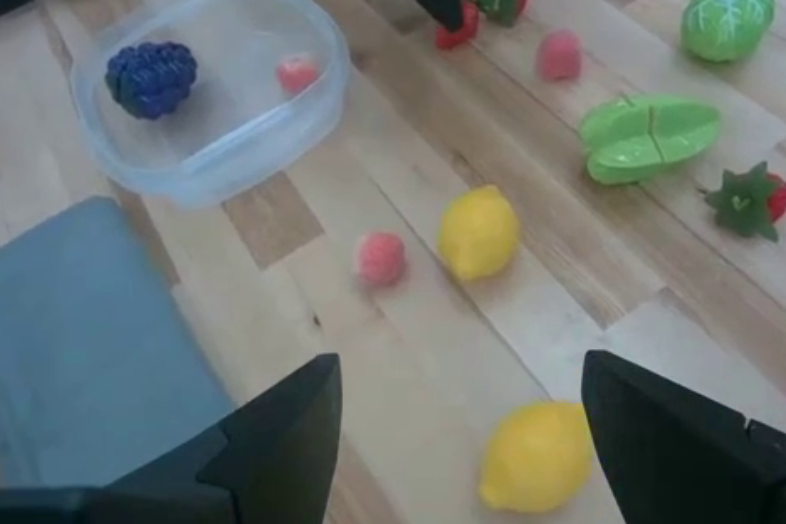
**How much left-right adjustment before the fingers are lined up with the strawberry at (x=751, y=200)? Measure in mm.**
My estimate is 160 millimeters right.

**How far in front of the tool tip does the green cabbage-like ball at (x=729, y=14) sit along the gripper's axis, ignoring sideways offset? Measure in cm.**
Estimated 26.0 centimeters.

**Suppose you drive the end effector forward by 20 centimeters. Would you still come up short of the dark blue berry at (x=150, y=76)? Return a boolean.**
True

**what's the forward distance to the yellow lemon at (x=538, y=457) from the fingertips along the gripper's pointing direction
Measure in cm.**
Close to 8.9 centimeters.

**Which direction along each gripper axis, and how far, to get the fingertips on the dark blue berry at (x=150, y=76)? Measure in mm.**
It's 186 millimeters left, 54 millimeters up and 291 millimeters forward in the gripper's frame.

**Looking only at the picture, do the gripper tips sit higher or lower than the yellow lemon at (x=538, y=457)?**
In the picture, the gripper tips appear higher than the yellow lemon at (x=538, y=457).

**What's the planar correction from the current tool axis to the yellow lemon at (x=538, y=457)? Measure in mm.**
To line the gripper up with the yellow lemon at (x=538, y=457) in its own frame, it should move 41 millimeters right and 92 millimeters down.

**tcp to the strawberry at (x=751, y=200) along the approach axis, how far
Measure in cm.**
Estimated 17.6 centimeters.

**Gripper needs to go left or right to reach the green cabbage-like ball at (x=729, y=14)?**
It's right for the green cabbage-like ball at (x=729, y=14).

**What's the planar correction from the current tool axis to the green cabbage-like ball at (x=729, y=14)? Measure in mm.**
Go 176 millimeters right and 89 millimeters up.

